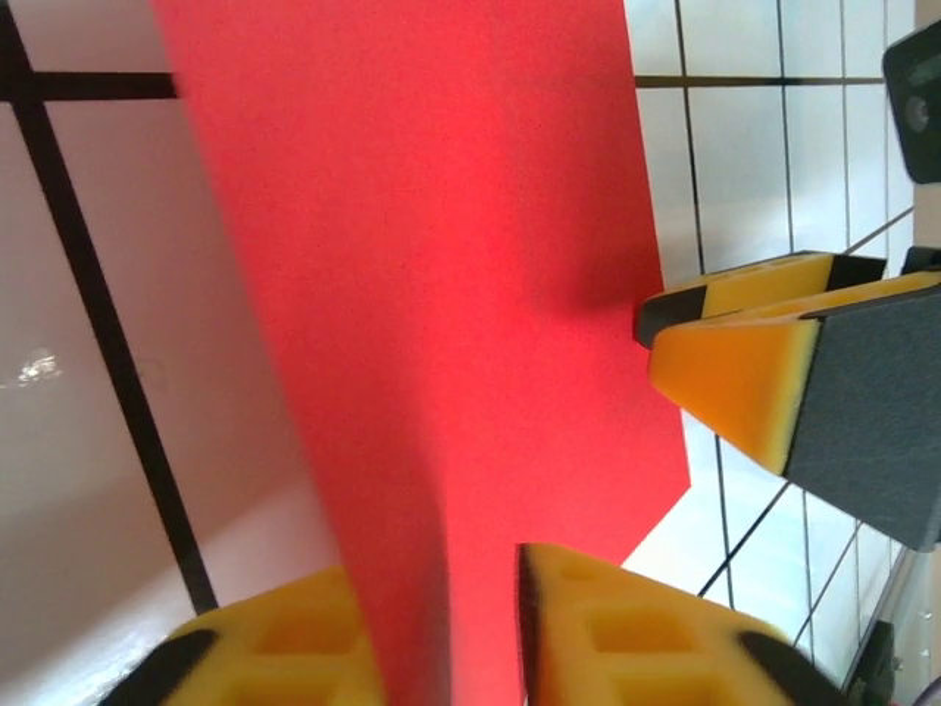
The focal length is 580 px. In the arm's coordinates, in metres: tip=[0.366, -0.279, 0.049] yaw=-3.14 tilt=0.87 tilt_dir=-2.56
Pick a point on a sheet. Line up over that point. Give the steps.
Sheet: pixel (443, 294)
Spot straight below the gripper: (346, 516)
Offset right in the image ~ 0.014 m
Offset up in the image ~ 0.046 m
Image right, in the arm's axes = (cos(yaw), sin(yaw)) = (cos(-3.14), sin(-3.14)) = (-1.000, -0.002)
Image up, in the arm's axes = (-sin(yaw), cos(yaw)) = (0.002, -1.000)
Move = offset right * image right + offset up * image up = 0.014 * (-1.000, -0.002) + 0.046 * (0.002, -1.000) = (-0.014, -0.046) m
New position = tip + move = (0.366, -0.279) + (-0.014, -0.046) = (0.352, -0.325) m
Length of the move = sqrt((-0.014)**2 + (-0.046)**2) = 0.048 m
Lined up to begin with (within 0.02 m)? 0.048 >= 0.02, so no
